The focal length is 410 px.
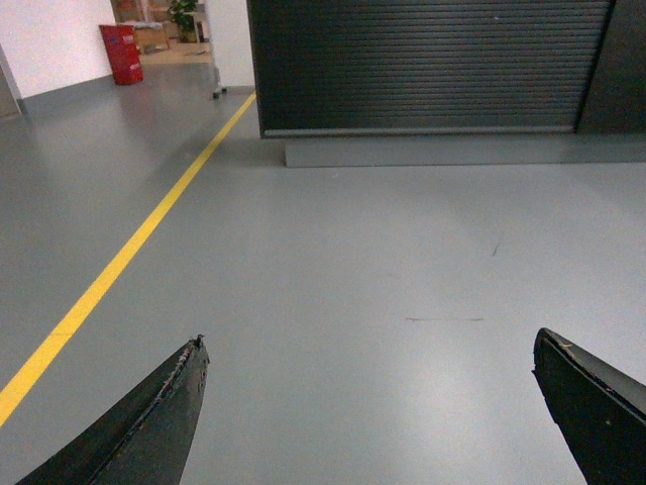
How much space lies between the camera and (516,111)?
63.83 inches

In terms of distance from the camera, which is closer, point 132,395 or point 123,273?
point 132,395

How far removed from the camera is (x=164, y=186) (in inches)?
64.61

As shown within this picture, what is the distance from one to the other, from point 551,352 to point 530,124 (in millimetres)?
1813

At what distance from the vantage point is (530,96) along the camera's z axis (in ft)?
5.226

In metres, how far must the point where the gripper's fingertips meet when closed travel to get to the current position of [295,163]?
1.738

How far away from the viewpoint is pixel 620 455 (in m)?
0.073

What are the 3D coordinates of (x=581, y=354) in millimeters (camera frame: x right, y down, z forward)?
(53, 22, 85)

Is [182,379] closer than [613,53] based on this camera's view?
Yes

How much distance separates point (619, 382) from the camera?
0.076 metres

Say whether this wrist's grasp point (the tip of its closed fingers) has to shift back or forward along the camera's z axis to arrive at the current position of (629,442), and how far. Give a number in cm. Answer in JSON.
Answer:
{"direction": "back", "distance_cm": 2.9}

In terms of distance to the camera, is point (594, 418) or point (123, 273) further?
point (123, 273)

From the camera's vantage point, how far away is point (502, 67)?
60.63 inches

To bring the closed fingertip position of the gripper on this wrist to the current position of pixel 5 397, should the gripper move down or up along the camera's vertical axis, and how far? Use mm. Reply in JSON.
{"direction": "down", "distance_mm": 261}

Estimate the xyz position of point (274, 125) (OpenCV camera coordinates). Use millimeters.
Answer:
(-237, -508, 1648)

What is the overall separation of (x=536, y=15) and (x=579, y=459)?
5.826ft

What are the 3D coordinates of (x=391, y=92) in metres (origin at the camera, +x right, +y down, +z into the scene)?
(0.230, -0.620, 1.583)

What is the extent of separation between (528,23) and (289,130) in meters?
0.974

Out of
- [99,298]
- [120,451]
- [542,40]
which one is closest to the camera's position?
[120,451]

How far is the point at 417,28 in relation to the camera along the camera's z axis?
4.840ft

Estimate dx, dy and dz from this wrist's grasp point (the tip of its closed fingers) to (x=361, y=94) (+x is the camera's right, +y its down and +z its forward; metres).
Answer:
(0.107, -0.635, 1.486)

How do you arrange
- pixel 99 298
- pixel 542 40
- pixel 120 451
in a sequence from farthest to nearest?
pixel 542 40
pixel 99 298
pixel 120 451

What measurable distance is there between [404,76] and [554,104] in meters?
0.621

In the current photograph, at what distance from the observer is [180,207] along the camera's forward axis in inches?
57.82

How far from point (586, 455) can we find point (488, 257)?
45.58 inches

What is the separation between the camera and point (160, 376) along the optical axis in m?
0.084

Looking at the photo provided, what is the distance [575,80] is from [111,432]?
192.0 cm
